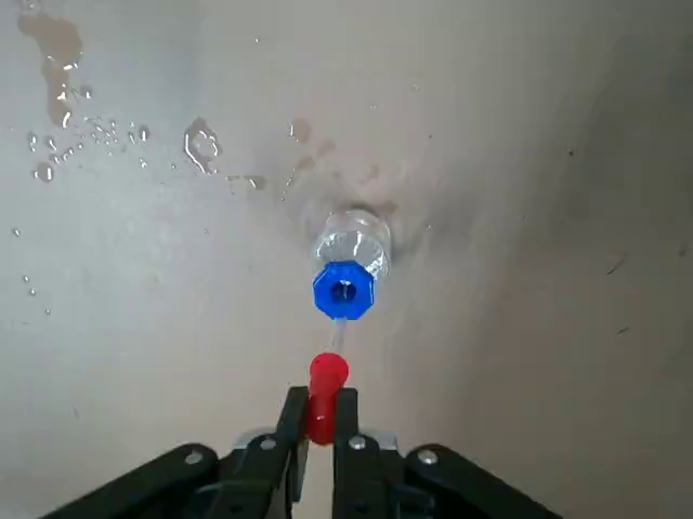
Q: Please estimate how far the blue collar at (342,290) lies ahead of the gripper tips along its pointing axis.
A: 4in.
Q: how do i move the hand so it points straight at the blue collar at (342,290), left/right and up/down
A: That's 0in right and 1in up.
